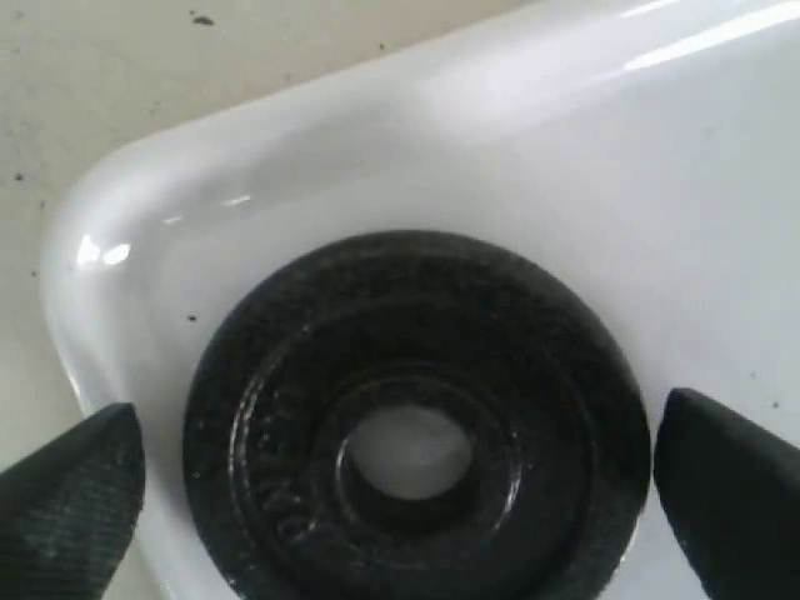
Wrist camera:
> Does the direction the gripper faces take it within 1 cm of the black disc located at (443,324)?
No.
